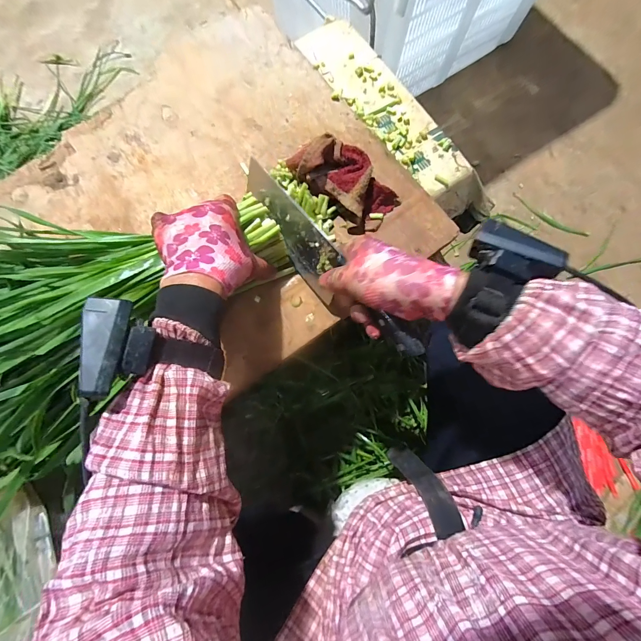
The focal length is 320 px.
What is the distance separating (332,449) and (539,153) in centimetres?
97.6

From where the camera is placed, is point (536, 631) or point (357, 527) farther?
point (357, 527)

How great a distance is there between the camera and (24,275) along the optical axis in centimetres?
33.3

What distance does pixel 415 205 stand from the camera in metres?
0.433

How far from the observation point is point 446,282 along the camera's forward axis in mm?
254

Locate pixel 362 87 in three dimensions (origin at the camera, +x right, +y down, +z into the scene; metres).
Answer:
(0.065, -0.361, 0.495)

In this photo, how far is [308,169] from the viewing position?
39.7 centimetres

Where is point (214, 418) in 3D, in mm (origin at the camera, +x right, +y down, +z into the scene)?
(-84, 78, 255)

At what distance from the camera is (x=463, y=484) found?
1.287 ft

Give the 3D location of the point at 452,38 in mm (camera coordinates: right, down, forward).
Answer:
(330, -706, 801)

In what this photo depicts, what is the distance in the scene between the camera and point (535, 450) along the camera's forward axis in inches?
13.93

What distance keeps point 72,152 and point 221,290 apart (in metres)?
0.375

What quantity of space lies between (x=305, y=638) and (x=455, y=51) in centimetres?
122.7

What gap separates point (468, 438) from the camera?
1.279ft

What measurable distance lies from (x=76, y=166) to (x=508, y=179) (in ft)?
3.228

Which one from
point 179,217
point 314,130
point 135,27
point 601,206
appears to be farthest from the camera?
point 135,27

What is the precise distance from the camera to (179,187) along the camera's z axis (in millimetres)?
438

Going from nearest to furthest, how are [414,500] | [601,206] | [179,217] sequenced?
[179,217] → [414,500] → [601,206]

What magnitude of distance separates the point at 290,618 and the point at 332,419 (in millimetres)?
314

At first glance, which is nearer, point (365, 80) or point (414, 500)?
point (414, 500)

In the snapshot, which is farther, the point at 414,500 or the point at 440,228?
the point at 440,228

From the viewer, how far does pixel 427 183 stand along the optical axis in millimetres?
459

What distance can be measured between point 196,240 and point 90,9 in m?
1.343
